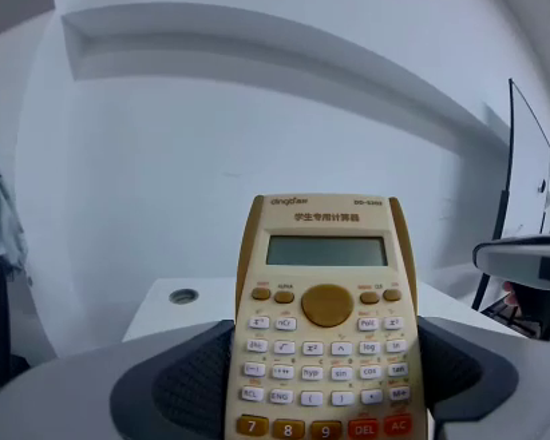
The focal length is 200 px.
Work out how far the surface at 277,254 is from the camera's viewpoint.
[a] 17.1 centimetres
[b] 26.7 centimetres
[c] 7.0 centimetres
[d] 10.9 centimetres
[d] 10.9 centimetres
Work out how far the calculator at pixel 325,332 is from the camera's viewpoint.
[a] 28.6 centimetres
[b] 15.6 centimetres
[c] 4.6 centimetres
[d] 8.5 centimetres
[d] 8.5 centimetres
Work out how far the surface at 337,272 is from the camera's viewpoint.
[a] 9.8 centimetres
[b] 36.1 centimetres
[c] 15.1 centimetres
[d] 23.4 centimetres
[a] 9.8 centimetres
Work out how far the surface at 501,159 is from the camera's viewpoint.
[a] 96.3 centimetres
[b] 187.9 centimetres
[a] 96.3 centimetres
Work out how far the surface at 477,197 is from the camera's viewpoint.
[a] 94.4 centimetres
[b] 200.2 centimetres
[a] 94.4 centimetres
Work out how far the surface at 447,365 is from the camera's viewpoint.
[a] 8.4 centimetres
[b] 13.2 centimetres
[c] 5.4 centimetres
[c] 5.4 centimetres
